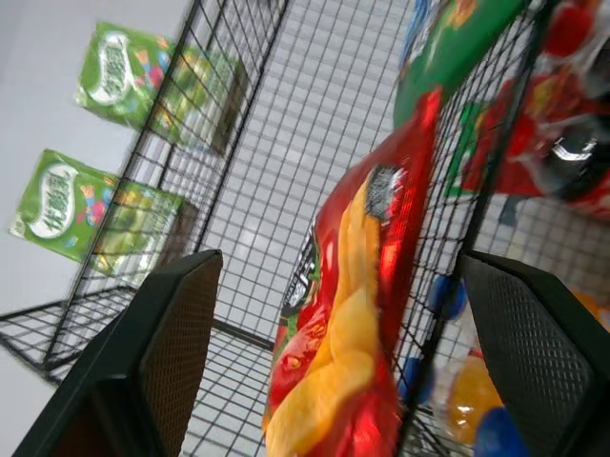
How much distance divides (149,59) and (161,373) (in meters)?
0.29

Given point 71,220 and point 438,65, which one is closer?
point 438,65

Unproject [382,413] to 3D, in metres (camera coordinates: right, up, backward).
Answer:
(0.016, -0.038, -0.078)

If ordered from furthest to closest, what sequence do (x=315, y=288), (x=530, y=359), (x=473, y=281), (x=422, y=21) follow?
(x=422, y=21)
(x=315, y=288)
(x=473, y=281)
(x=530, y=359)

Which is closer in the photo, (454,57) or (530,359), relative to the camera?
(530,359)

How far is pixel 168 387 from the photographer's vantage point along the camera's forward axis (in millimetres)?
68

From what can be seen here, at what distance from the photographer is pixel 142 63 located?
0.966 feet

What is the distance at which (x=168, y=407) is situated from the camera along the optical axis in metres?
0.07

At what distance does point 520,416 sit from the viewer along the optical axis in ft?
0.25

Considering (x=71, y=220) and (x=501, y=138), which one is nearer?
(x=501, y=138)

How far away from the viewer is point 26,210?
28.1 centimetres

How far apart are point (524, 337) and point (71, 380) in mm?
83

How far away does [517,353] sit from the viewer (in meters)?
0.08

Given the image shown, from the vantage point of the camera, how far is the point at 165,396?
67 millimetres

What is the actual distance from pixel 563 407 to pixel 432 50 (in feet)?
0.64

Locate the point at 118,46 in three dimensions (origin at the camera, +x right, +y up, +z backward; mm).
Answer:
(-147, 145, -293)

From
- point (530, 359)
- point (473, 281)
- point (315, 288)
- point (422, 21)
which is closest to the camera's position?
point (530, 359)

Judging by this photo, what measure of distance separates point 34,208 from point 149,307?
277 millimetres

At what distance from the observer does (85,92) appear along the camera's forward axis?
296 mm

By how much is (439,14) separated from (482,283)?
192mm

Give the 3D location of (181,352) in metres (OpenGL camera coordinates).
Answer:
(-0.025, -0.025, -0.075)

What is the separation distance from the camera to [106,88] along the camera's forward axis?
29.6 centimetres
